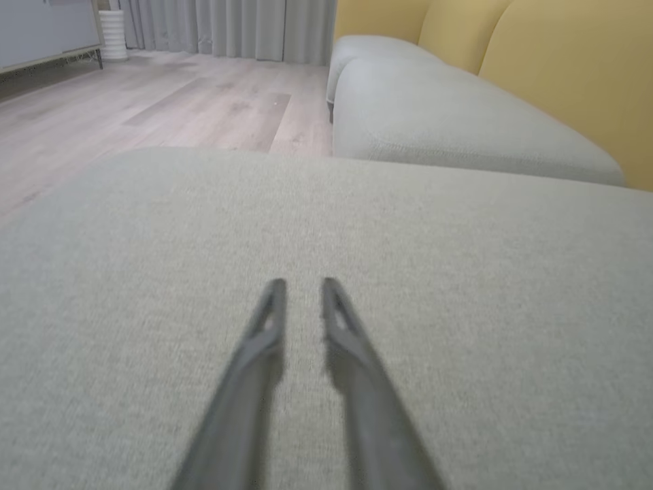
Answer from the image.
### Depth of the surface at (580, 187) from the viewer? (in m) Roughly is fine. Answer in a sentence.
Seen from the camera, the surface at (580, 187) lies at a depth of 0.44 metres.

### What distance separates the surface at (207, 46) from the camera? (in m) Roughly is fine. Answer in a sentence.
Measured from the camera, the surface at (207, 46) is 3.32 metres away.

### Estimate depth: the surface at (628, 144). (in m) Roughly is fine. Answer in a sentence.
From the viewpoint of this photo, the surface at (628, 144) is 0.74 metres away.

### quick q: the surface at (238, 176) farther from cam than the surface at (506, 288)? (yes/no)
Yes

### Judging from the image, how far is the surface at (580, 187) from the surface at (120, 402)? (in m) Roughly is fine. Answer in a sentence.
A string stretched from the surface at (580, 187) to the surface at (120, 402) would measure 0.53 metres.

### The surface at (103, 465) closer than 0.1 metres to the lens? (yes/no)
No

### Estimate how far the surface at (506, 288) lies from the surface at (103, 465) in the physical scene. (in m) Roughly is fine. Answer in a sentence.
The 3D distance between the surface at (103, 465) and the surface at (506, 288) comes to 0.27 metres.

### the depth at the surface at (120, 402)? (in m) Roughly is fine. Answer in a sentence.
The estimated depth of the surface at (120, 402) from the camera is 0.16 metres.

